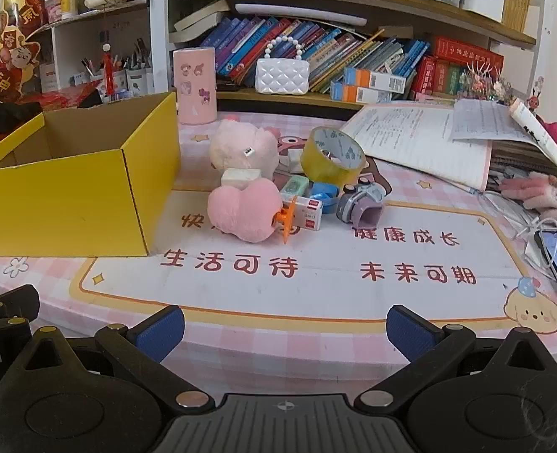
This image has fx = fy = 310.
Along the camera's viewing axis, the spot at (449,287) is 282 mm out.
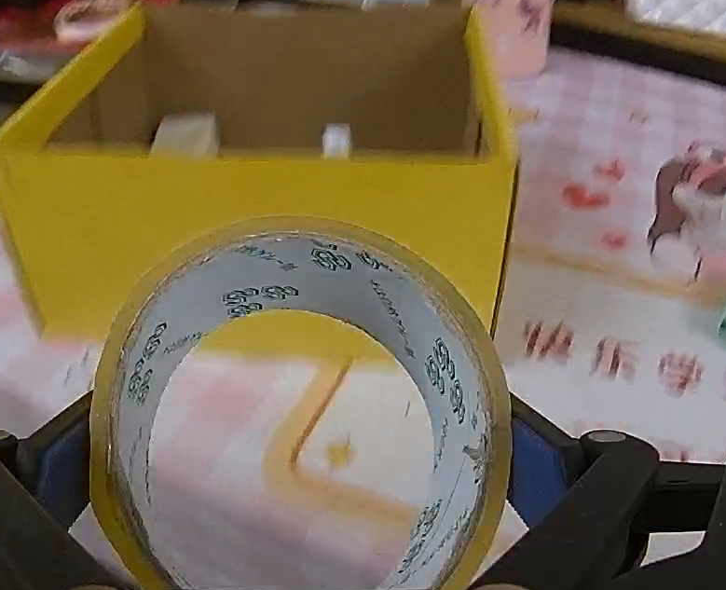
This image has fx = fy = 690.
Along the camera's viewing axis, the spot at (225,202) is 285 mm out.
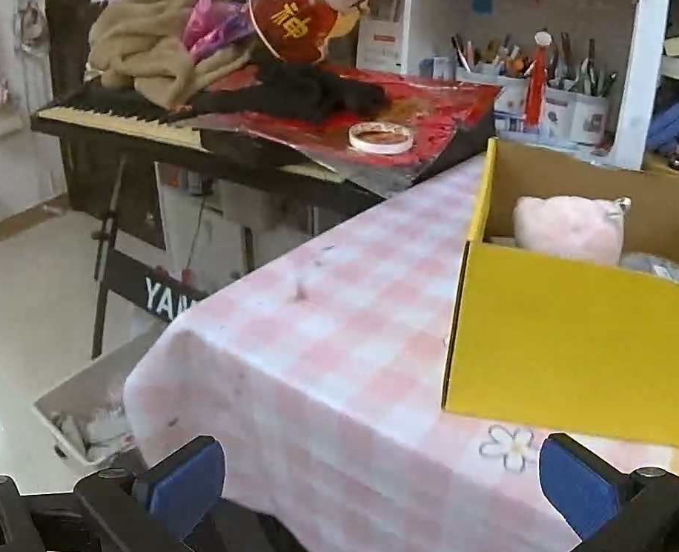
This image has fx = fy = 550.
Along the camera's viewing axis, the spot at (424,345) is 389 mm out.
